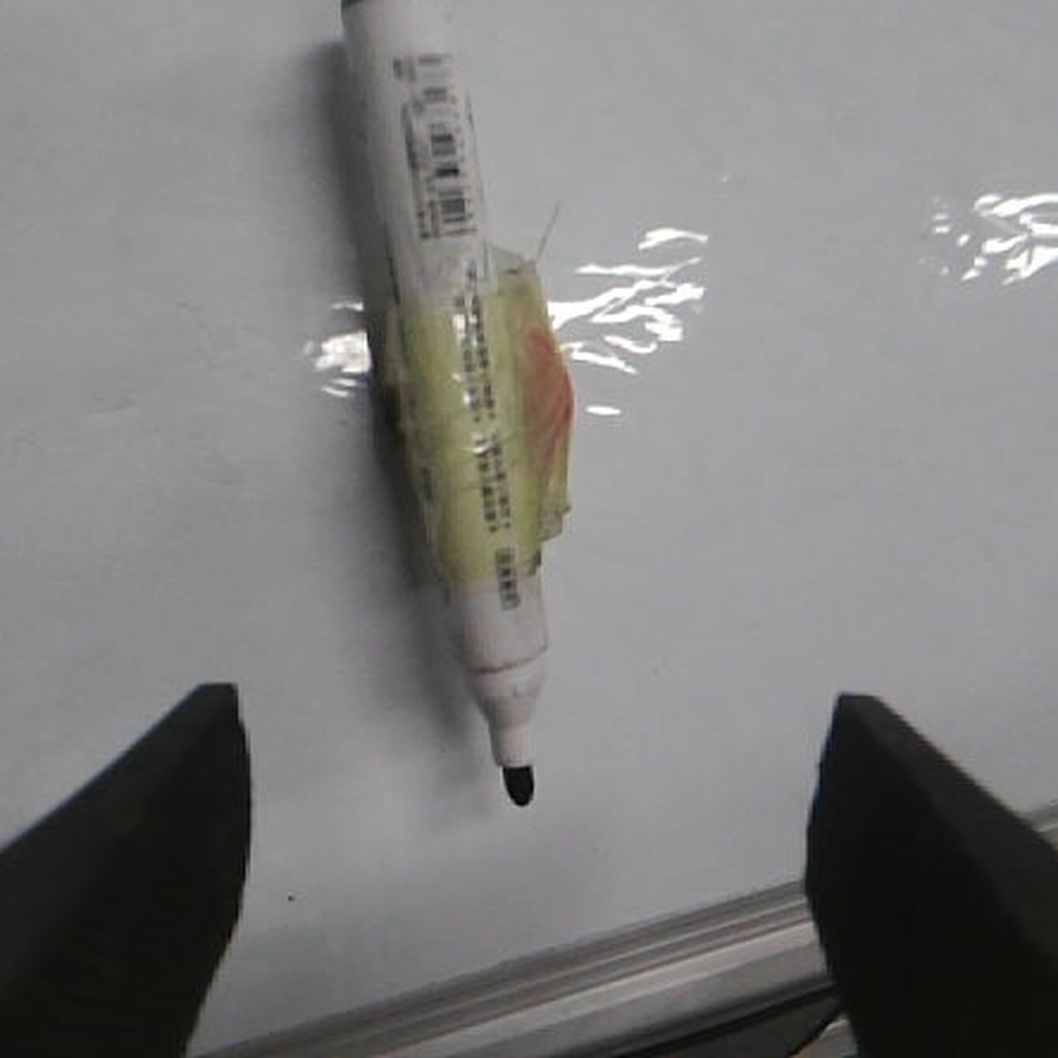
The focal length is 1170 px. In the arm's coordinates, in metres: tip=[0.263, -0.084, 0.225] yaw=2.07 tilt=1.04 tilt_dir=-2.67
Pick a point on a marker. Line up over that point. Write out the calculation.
Marker: pixel (470, 361)
Where the gripper would land: (479, 1050)
Offset right in the picture: about -0.009 m
Offset up in the picture: about 0.070 m
Picture right, in the arm's axes = (cos(yaw), sin(yaw)) = (cos(2.07), sin(2.07)) = (-0.479, 0.878)
Picture up, in the arm's axes = (-sin(yaw), cos(yaw)) = (-0.878, -0.479)
Move = offset right * picture right + offset up * picture up = -0.009 * (-0.479, 0.878) + 0.070 * (-0.878, -0.479) = (-0.057, -0.041) m
Goal = tip + move = (0.263, -0.084) + (-0.057, -0.041) = (0.206, -0.125) m
Length of the move = sqrt((-0.057)^2 + (-0.041)^2) = 0.070 m
Lined up to begin with (within 0.02 m)? 0.070 >= 0.02, so no
